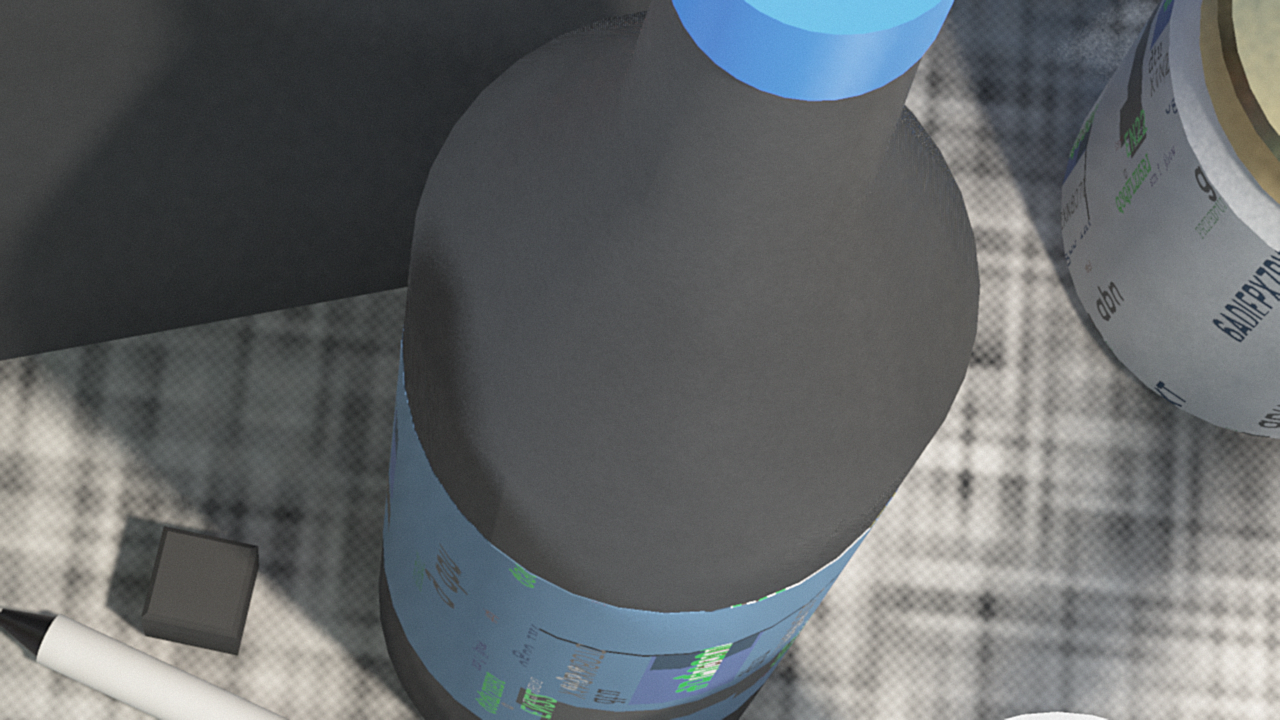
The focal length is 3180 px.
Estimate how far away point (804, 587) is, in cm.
45.5
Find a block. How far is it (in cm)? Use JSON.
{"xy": [200, 590], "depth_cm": 57.3}
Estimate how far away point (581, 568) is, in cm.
42.9
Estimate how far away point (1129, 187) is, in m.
0.576
